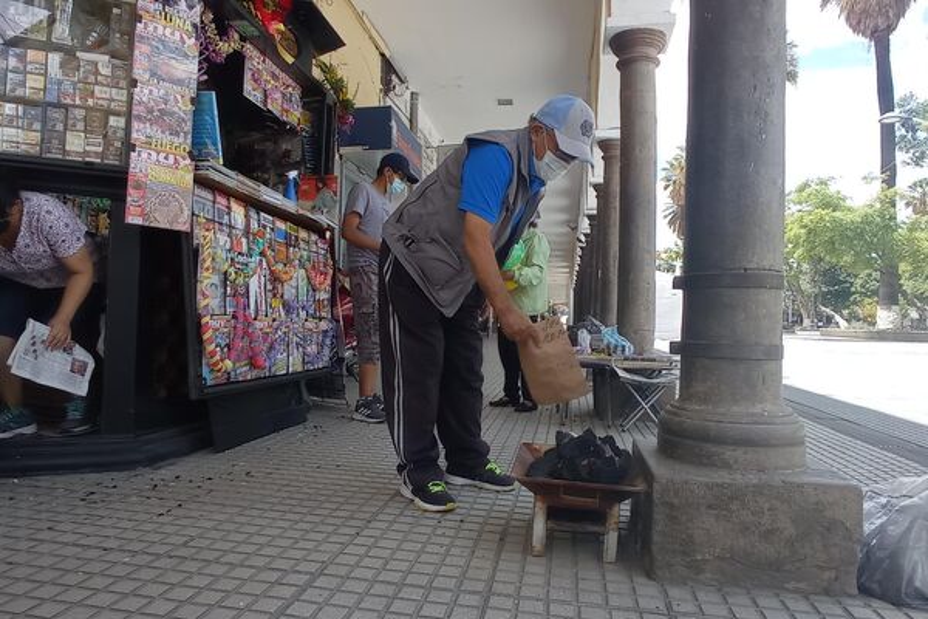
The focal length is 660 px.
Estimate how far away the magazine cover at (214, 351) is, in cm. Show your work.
Edges: (202, 316), (226, 376)
True size ≈ 36.1 cm
Size in the image = √((226 - 202)² + (376 - 316)²) = 65 px
Depth = focal length × true size / size in the image = 660 × 36.1 / 65 = 366.6 cm
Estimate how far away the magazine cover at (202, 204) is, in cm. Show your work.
Edges: (202, 186), (204, 217)
True size ≈ 16.9 cm
Size in the image = √((204 - 202)² + (217 - 186)²) = 31 px
Depth = focal length × true size / size in the image = 660 × 16.9 / 31 = 359.8 cm
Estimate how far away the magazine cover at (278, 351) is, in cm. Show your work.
Edges: (279, 322), (277, 375)
True size ≈ 34.8 cm
Size in the image = √((279 - 277)² + (375 - 322)²) = 53 px
Depth = focal length × true size / size in the image = 660 × 34.8 / 53 = 433.4 cm
